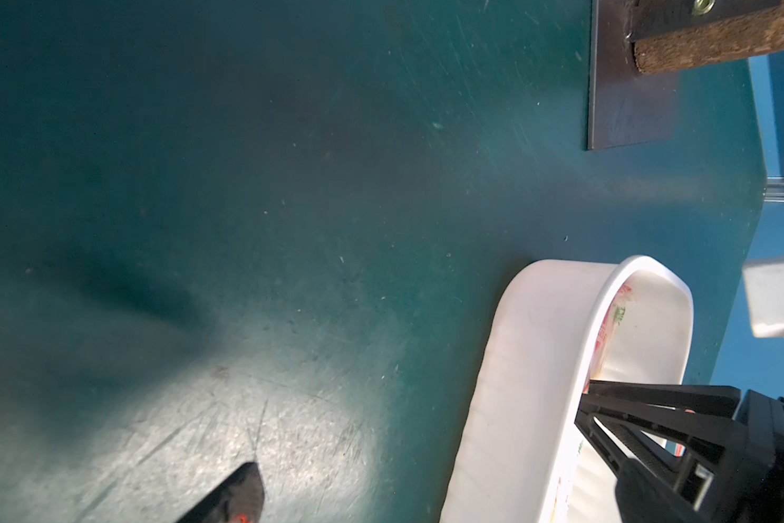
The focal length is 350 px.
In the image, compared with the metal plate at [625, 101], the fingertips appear lower.
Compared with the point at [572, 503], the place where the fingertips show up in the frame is higher.
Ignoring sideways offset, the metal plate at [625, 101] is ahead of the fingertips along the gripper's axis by 21 centimeters.
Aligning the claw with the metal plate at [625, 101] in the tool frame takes 13 centimeters right and 6 centimeters up.
